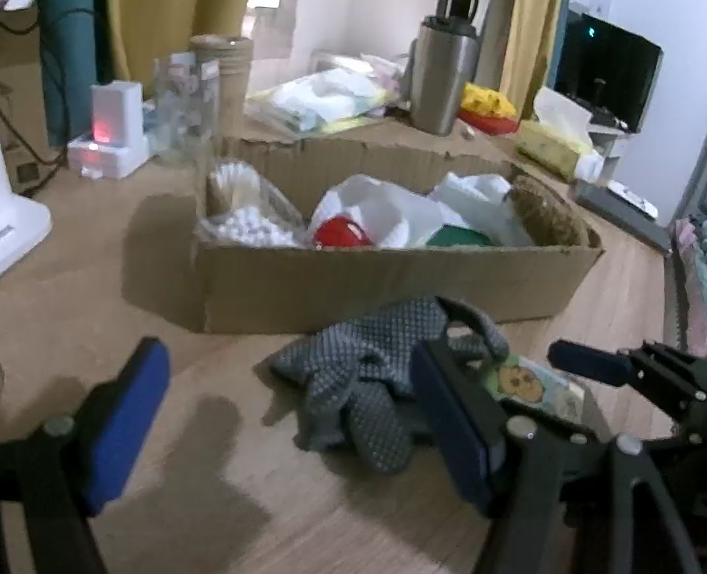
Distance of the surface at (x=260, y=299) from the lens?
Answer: Around 7.7 inches
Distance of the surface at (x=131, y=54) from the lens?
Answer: Around 14.1 inches
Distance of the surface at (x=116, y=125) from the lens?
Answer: Around 11.5 inches
